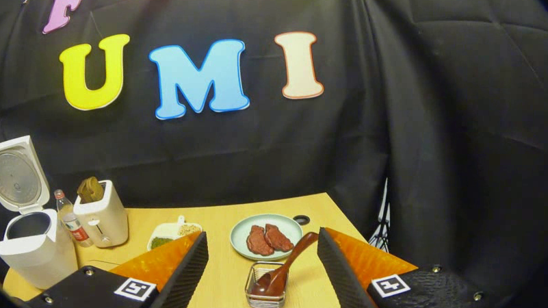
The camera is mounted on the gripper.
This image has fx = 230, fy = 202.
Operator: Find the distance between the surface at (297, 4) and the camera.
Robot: 71.4 cm
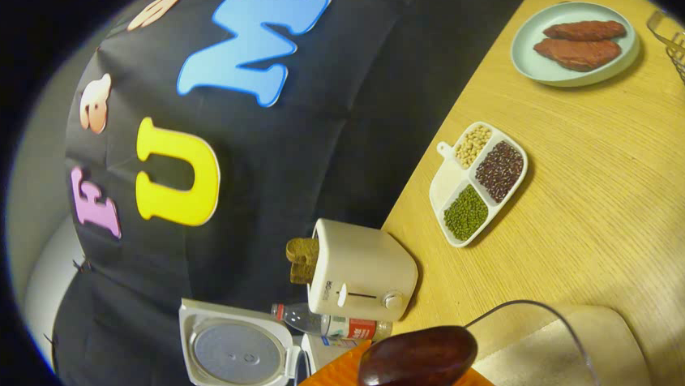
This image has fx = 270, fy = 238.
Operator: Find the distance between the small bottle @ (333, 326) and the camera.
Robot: 36.9 cm
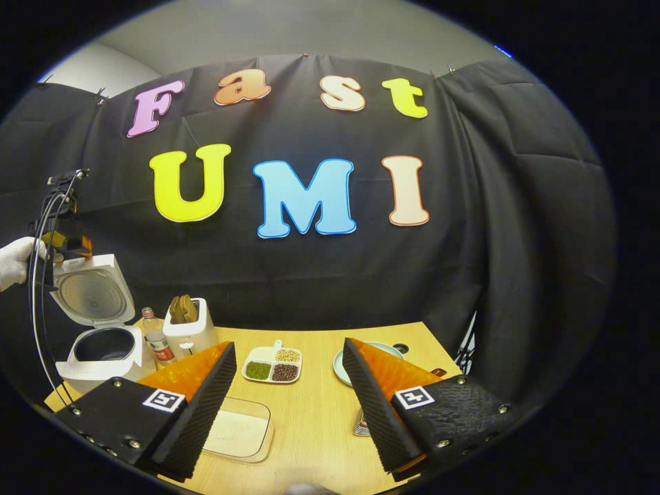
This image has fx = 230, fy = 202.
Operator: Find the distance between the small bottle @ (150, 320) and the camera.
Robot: 39.2 cm
